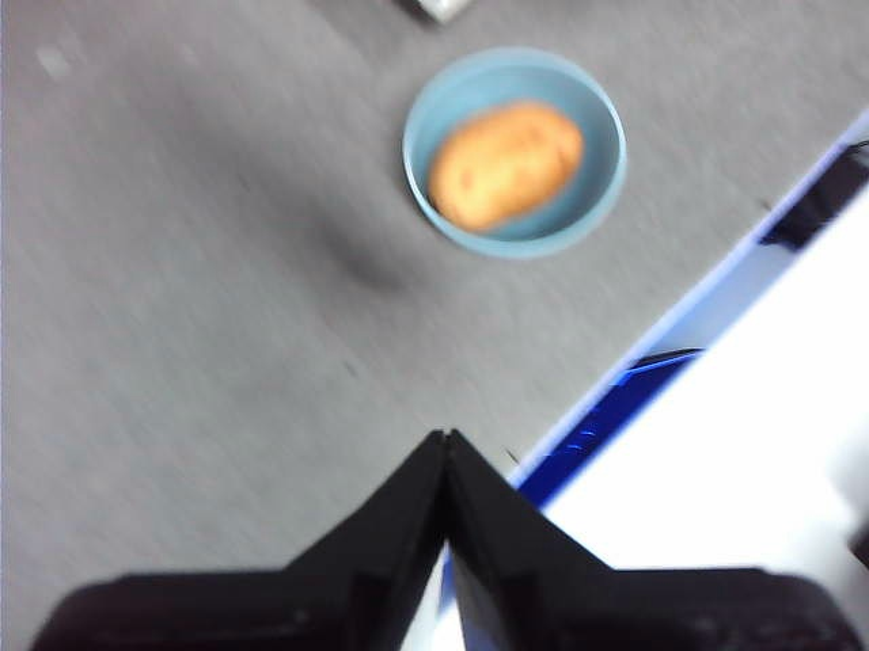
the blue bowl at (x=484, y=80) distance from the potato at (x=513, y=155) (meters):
0.049
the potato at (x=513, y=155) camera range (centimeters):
34.9
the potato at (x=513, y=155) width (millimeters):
62
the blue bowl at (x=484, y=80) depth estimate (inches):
14.1
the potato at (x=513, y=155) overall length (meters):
0.095
